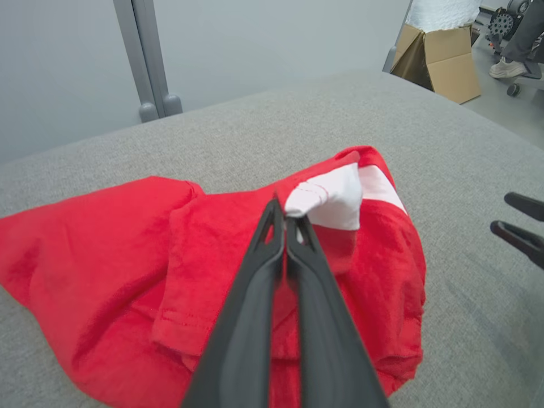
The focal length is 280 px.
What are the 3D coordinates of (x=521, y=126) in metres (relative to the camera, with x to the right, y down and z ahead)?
(0.975, -0.304, 1.023)

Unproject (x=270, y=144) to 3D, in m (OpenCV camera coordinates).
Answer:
(-0.002, -0.066, 0.302)

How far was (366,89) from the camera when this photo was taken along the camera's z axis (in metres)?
0.427

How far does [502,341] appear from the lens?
0.641ft

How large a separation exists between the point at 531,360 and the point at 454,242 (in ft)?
0.321

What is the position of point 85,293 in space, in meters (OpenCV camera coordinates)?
(-0.103, 0.050, 0.153)

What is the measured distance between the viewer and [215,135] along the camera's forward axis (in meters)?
0.305

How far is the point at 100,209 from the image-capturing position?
0.184m

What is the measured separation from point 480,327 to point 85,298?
0.262 meters

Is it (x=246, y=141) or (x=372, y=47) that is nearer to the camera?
(x=246, y=141)

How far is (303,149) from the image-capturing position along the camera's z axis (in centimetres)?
30.2

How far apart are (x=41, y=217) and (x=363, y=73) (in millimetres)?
486

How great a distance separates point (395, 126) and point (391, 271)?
260 millimetres

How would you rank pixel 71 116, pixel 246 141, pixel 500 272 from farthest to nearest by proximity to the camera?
pixel 71 116 > pixel 246 141 > pixel 500 272

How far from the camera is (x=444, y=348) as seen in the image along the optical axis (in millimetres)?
186

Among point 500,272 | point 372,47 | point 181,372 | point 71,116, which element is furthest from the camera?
point 372,47

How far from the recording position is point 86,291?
0.504 feet

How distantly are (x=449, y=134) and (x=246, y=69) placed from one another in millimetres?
463

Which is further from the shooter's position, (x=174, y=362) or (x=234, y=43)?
(x=234, y=43)

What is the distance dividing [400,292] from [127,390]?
0.498 ft

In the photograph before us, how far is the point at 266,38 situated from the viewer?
0.603 meters

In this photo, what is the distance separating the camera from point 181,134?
30.1 centimetres

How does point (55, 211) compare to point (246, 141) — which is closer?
point (55, 211)
